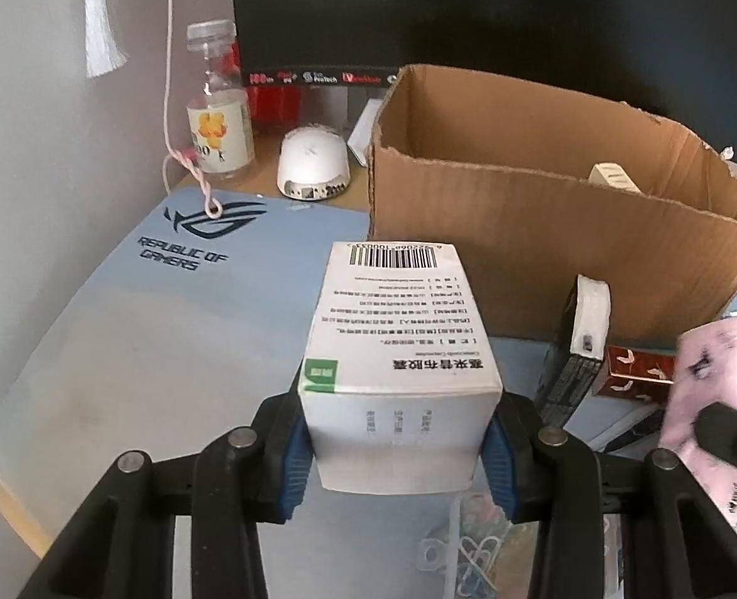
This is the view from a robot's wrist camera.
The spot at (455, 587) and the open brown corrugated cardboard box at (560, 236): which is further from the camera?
the open brown corrugated cardboard box at (560, 236)
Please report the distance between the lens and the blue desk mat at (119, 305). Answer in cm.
22.6 cm
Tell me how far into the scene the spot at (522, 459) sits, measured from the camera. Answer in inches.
2.9 in
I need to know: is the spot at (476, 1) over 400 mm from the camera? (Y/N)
N
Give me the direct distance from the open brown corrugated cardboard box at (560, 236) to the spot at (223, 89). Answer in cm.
27.7 cm
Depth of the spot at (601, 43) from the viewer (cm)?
19.5 cm
